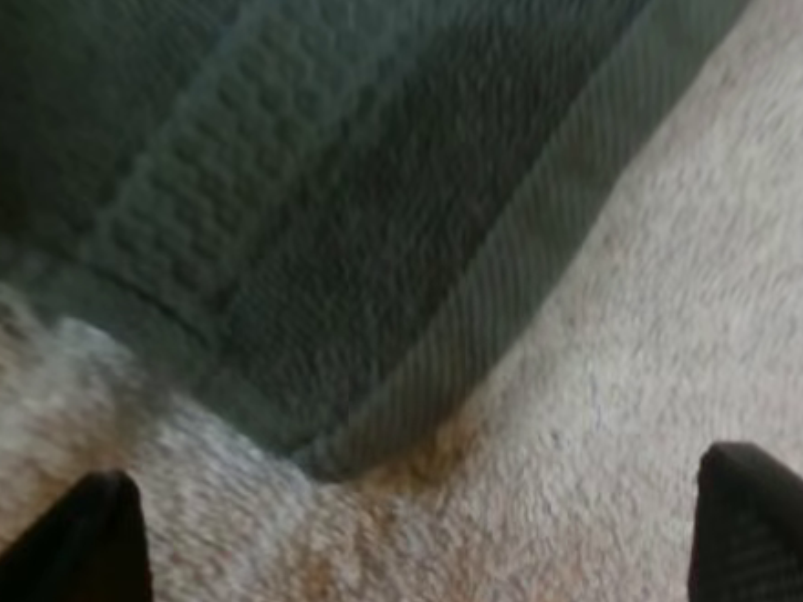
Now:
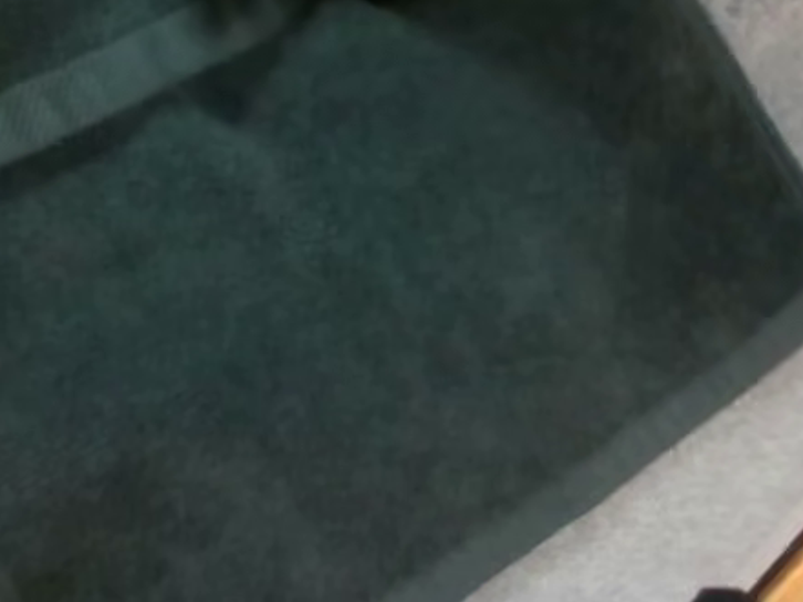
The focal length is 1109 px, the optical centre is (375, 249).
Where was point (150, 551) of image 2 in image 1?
out of view
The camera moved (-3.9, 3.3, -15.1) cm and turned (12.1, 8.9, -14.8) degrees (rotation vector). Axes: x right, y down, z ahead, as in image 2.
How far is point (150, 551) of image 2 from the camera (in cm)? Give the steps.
Same point in image 1: out of view, so can't triangulate
Depth by eye ≈ 29.4 cm
